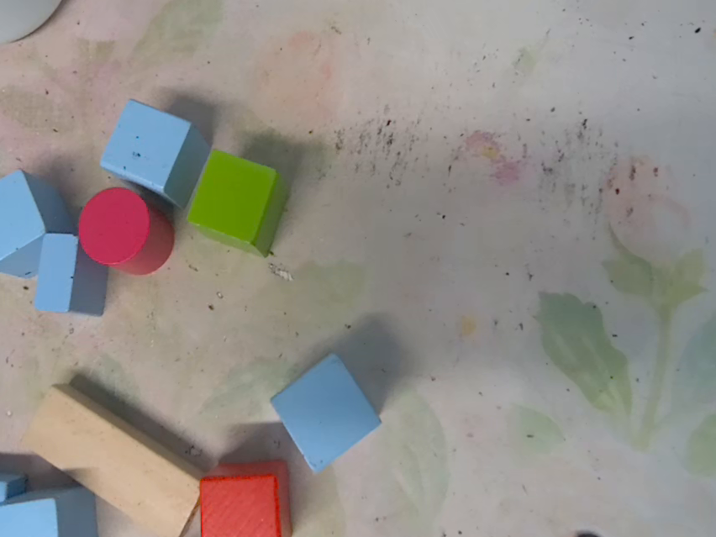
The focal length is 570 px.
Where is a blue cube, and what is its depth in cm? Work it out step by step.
Position in the image: (324, 411)
Opposite edges: (300, 378), (349, 447)
Apparent size = √((349 − 300)² + (447 − 378)²) = 85 px
Real size ≈ 2.9 cm
Distance = focal length × real size / apparent size = 570 × 2.9 / 85 = 19.4 cm
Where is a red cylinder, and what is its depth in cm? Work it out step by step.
Position in the image: (128, 235)
Opposite edges: (101, 263), (149, 203)
Apparent size = √((149 − 101)² + (263 − 203)²) = 77 px
Real size ≈ 2.9 cm
Distance = focal length × real size / apparent size = 570 × 2.9 / 77 = 21.5 cm
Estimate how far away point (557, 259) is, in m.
0.241
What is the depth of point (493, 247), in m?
0.244
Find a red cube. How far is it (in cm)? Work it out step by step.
Position in the image: (240, 491)
Opposite edges: (201, 517), (289, 512)
Apparent size = √((289 − 201)² + (517 − 512)²) = 88 px
Real size ≈ 3.2 cm
Distance = focal length × real size / apparent size = 570 × 3.2 / 88 = 20.7 cm
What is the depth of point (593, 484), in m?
0.225
